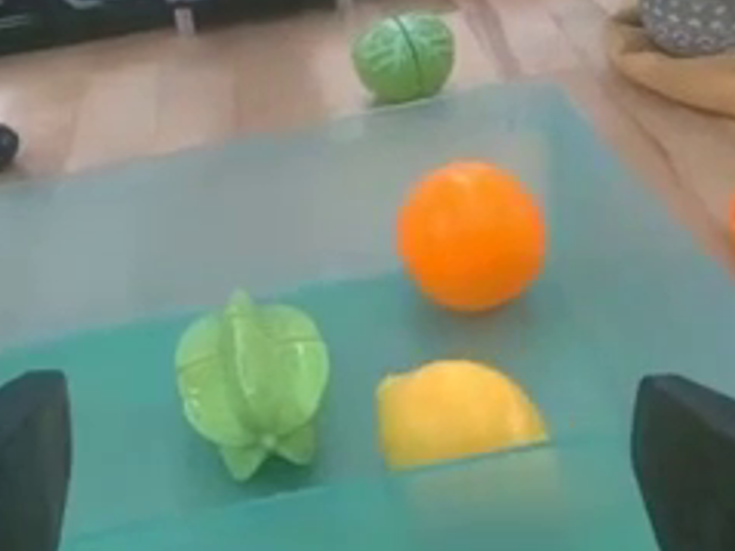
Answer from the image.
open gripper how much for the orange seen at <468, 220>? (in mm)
~51 millimetres

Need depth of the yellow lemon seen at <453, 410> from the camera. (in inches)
~11.5 inches

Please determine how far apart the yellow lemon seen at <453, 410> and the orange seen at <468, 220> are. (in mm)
~84 millimetres

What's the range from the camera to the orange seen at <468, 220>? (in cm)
~35.0 centimetres

